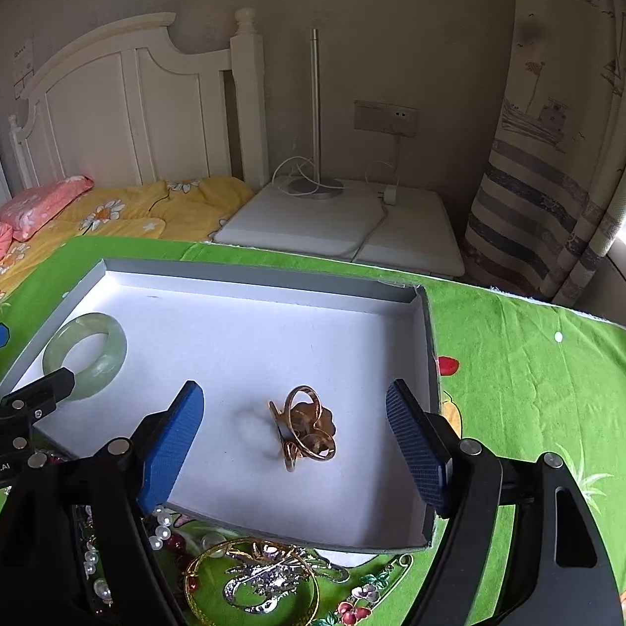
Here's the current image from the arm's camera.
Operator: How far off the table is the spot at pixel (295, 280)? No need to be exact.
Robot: 2 cm
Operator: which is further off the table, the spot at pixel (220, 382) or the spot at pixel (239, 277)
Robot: the spot at pixel (239, 277)
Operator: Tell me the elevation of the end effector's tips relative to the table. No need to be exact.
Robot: 5 cm
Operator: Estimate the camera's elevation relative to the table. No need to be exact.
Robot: 16 cm
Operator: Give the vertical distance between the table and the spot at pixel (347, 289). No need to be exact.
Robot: 2 cm
